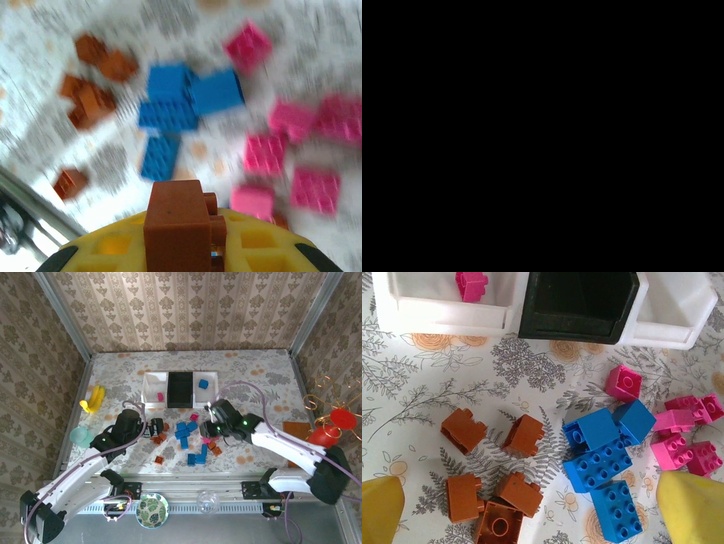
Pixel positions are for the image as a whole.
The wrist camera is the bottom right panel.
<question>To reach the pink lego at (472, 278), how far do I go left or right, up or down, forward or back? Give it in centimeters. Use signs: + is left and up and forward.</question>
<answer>[5.4, 6.3, 20.5]</answer>
